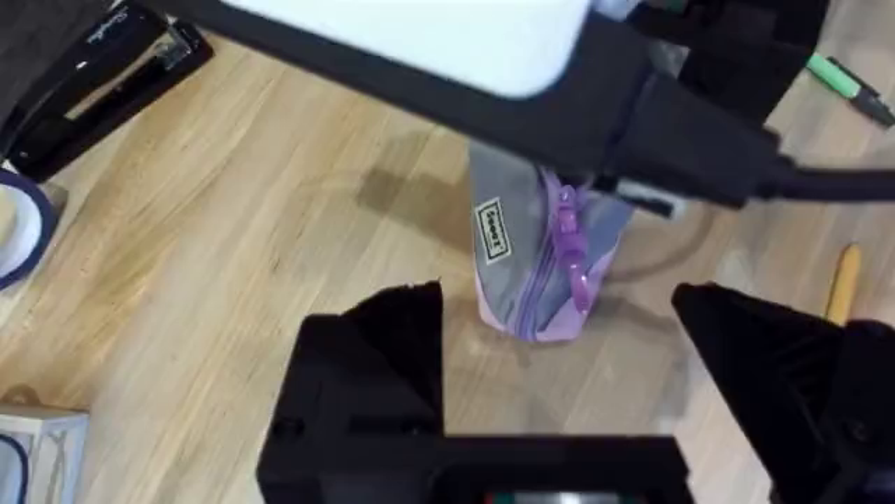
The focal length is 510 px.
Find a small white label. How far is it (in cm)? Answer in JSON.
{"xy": [490, 212], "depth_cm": 33.0}
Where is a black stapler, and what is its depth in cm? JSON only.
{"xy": [137, 53], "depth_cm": 39.2}
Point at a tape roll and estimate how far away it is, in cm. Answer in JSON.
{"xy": [23, 247], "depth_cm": 40.2}
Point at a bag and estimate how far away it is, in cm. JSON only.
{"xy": [548, 224], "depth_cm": 28.3}
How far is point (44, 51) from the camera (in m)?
0.382
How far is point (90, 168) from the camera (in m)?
0.422
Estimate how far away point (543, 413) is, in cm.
34.7
